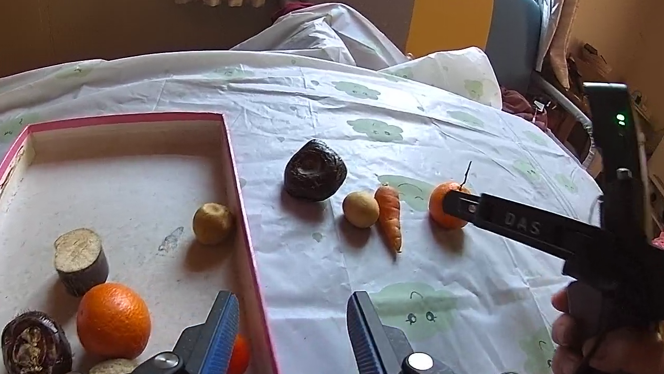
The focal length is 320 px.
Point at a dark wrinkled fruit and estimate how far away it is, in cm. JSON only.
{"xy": [314, 172], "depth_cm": 23.9}
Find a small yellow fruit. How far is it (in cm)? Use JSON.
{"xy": [361, 210], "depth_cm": 22.8}
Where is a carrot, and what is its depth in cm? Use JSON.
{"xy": [387, 198], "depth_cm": 24.1}
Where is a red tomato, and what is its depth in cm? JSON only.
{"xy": [239, 362], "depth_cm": 13.5}
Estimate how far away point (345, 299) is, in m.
0.193
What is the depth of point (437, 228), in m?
0.254
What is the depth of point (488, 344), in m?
0.179
